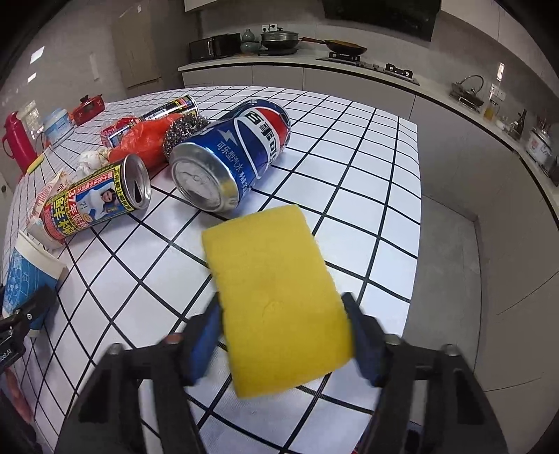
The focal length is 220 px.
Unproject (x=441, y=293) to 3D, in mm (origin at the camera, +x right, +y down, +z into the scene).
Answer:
(915, 302, 953)

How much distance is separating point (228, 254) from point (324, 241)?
2.62 inches

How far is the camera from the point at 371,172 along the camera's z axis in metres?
0.19

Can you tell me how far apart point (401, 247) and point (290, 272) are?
93mm

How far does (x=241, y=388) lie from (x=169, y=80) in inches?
95.93

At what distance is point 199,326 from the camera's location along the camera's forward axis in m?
0.09

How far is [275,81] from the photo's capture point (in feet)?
4.14

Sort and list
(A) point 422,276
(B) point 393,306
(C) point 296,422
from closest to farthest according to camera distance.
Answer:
1. (C) point 296,422
2. (B) point 393,306
3. (A) point 422,276

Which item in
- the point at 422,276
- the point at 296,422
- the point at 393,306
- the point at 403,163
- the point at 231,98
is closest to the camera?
the point at 296,422

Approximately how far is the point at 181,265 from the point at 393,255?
0.15 m

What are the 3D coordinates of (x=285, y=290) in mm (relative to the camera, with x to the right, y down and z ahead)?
(2, 25, 105)

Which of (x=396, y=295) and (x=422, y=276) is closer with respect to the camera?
(x=396, y=295)

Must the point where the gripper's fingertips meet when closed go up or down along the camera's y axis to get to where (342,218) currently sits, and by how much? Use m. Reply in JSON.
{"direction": "up", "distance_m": 0.053}

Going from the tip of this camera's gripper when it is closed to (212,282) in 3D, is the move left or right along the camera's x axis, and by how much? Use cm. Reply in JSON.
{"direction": "left", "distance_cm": 4.4}

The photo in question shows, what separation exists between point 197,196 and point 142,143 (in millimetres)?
100

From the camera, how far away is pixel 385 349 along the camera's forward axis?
2.74 inches

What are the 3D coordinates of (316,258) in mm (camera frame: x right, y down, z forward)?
(19, 9, 114)

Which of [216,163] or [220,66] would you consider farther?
[220,66]

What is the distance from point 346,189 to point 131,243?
189mm

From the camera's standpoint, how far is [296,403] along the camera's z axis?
8.8cm

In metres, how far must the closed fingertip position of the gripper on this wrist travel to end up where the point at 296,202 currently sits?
0.08

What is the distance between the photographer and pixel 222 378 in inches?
3.74

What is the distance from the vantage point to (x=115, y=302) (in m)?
0.12

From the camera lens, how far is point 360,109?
29.9 cm

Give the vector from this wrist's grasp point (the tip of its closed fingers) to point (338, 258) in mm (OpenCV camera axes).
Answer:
(36, -25, 8)

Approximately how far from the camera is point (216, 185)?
0.419 feet

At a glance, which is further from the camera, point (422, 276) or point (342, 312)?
point (422, 276)
